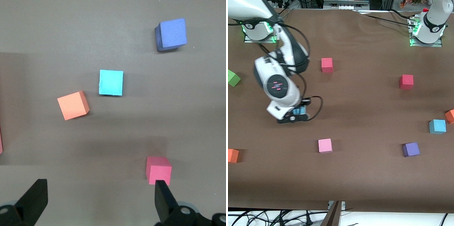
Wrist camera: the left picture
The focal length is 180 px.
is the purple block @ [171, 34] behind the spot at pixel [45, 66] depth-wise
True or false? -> False.
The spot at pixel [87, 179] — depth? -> 57.2 centimetres.
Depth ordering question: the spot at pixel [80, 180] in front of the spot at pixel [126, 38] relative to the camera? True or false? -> False.
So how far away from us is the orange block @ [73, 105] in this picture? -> 46.7 centimetres.
